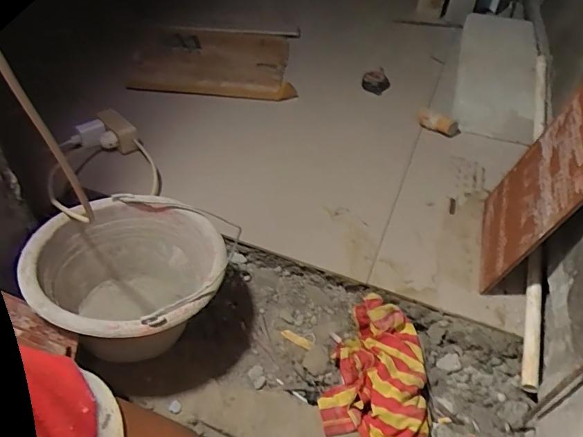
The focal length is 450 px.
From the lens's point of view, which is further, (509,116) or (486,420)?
(509,116)

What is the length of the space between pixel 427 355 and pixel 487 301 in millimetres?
137

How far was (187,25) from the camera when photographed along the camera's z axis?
1408mm

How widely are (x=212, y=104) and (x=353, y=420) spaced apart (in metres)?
0.90

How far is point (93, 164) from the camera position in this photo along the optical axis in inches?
39.16

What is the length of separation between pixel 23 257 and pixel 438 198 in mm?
740

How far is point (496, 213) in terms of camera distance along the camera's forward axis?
83.4 cm

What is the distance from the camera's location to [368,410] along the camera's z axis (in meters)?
0.64

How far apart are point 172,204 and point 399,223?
0.42 metres

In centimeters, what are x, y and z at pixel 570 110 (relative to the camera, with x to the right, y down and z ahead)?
(44.7, -17.2, 72.1)

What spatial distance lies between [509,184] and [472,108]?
14.68 inches

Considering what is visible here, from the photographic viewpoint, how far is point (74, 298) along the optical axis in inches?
27.89

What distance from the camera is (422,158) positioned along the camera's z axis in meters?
1.01

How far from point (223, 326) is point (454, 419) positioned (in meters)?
0.39

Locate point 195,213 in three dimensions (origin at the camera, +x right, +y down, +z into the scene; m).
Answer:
(-0.151, -0.008, 0.712)

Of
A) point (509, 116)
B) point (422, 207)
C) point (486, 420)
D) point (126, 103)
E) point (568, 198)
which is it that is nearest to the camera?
point (568, 198)

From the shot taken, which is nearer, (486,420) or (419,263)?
(486,420)

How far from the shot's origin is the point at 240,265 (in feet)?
2.80

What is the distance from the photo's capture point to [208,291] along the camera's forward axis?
60.1cm

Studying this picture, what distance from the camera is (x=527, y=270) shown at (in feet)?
2.47

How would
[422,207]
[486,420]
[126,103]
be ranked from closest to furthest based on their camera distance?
[486,420] < [422,207] < [126,103]

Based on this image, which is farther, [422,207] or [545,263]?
[422,207]

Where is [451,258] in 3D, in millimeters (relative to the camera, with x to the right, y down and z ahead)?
(289, 72, 817)
